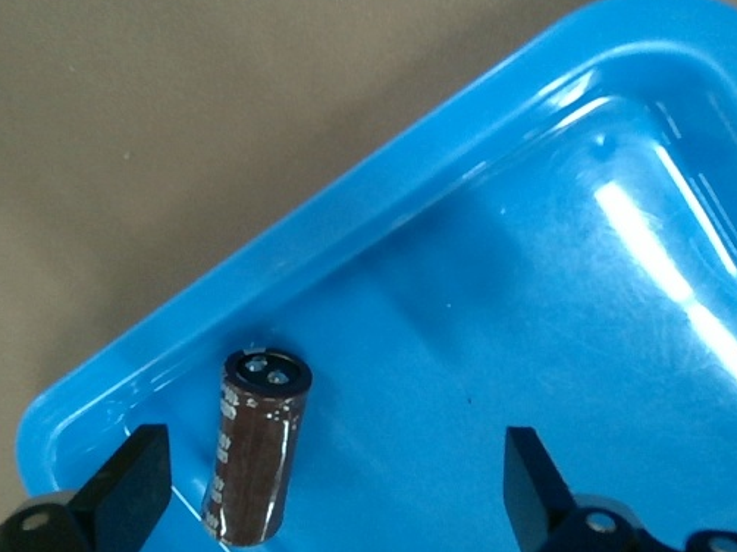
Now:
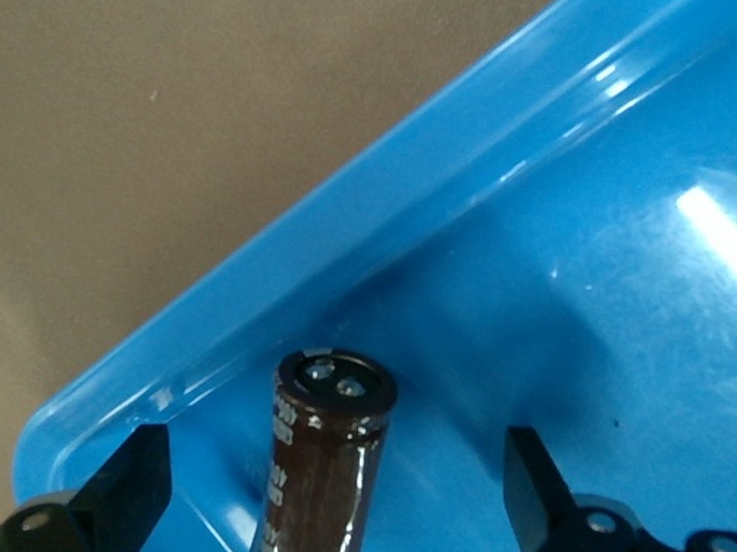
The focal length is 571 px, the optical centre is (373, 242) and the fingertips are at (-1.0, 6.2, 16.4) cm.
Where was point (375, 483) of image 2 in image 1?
[297, 444]
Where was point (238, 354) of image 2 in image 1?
[196, 351]
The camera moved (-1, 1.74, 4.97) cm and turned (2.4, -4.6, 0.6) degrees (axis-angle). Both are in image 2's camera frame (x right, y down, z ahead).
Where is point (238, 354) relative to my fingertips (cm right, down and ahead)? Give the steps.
In image 1: (196, 351)
Lens distortion: small
Corrected for the turn = (196, 351) rotated by (-2.4, 4.6, -0.6) degrees = (245, 375)
Shift in y = 375 - 354 = 21 px
Pixels from centre = 375 - 242 = 133 px
Depth = (focal length × move down - pixels from centre × move ahead) / shift = (571 × 1.74 - 133 × 4.97) / 21 = (993.54 - 661.01) / 21 = 332.53 / 21 = 15.8 cm
Right of the camera = (x - centre x) × depth / focal length = (238 - 373) × 15.8 / 571 = -3.7 cm
Down from the camera = (y - centre y) × depth / focal length = (354 - 242) × 15.8 / 571 = 3.1 cm
From the fingertips = (right, down, depth) - fingertips = (-3.7, 3.1, 15.8) - (-1.0, 6.2, 16.4) = (-2.7, -3.1, -0.6) cm
Between the fingers? no
